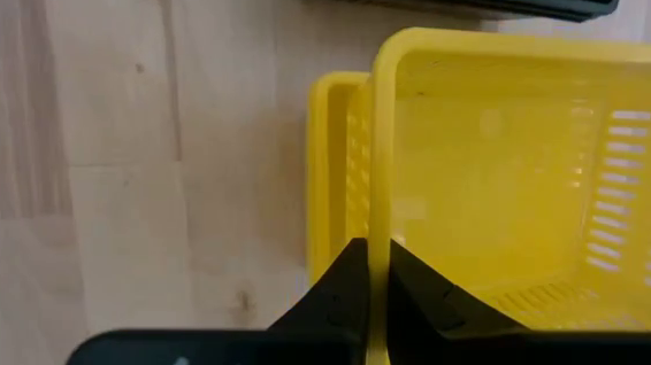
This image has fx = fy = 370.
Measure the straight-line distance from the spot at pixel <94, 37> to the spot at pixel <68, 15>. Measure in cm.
1.2 centimeters
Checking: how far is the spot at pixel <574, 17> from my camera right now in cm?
17.3 centimeters
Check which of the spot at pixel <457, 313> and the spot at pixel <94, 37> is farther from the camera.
the spot at pixel <94, 37>
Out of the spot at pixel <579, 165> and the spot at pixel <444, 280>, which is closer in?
the spot at pixel <444, 280>
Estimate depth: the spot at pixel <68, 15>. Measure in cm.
15.6 centimeters
